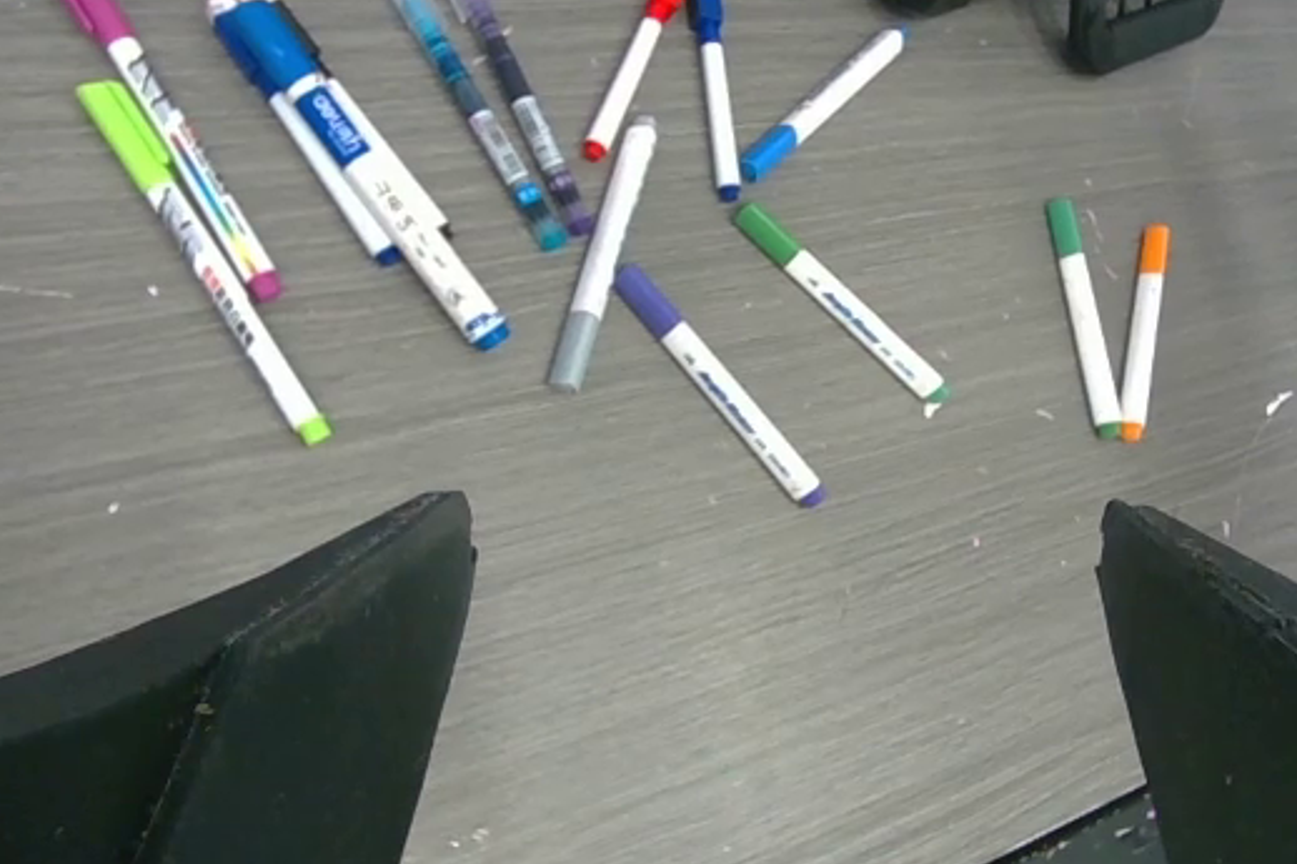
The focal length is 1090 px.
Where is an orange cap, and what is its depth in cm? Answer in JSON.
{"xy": [1158, 231], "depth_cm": 57.5}
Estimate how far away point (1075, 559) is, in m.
0.508
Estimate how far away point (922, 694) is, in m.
0.454
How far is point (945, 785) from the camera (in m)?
0.449
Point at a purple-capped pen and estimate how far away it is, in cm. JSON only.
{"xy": [642, 296], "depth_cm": 43.0}
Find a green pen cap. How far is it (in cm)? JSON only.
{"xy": [111, 108], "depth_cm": 35.8}
